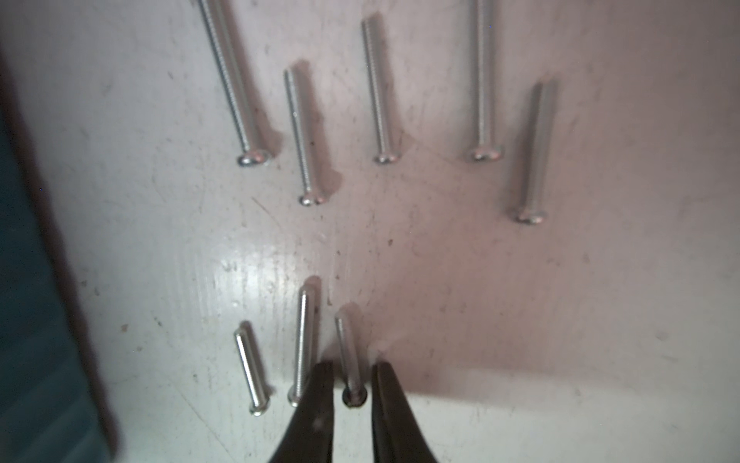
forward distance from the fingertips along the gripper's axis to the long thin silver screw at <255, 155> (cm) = 1.2
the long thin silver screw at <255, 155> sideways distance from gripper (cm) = 3.0 left
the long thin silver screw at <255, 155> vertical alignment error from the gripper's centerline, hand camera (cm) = 7.3 up
